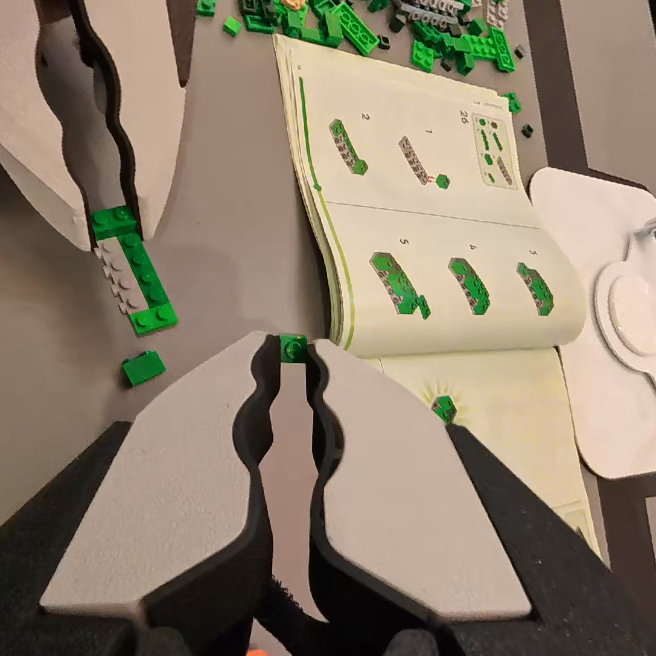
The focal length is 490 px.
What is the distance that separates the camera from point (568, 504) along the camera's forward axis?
308 mm

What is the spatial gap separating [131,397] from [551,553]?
6.95 inches

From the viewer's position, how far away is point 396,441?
9.0cm

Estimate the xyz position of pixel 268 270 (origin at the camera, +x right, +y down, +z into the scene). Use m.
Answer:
(-0.033, -0.027, 0.252)

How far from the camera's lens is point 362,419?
9.5 centimetres

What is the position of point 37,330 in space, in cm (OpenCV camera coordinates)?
(-12.0, 0.2, 19.2)

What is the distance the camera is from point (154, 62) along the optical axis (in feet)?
0.558

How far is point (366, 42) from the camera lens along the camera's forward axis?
1.084 ft

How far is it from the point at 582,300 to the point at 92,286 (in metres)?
0.286

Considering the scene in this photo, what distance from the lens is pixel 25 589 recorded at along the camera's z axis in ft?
0.190

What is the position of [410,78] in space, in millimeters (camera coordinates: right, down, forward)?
(51, -159, 344)

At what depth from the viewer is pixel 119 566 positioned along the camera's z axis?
0.062 metres

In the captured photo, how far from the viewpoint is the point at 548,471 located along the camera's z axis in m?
0.307

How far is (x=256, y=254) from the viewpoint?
0.252 m
